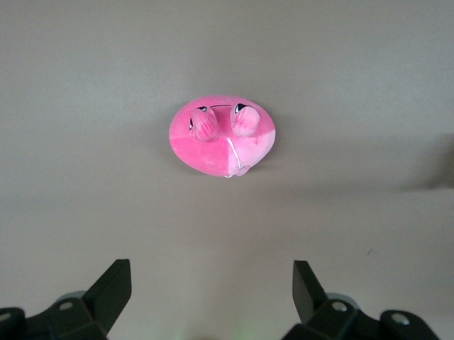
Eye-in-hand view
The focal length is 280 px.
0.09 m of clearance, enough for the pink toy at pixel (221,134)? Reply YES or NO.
NO
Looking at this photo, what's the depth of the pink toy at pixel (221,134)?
428 mm
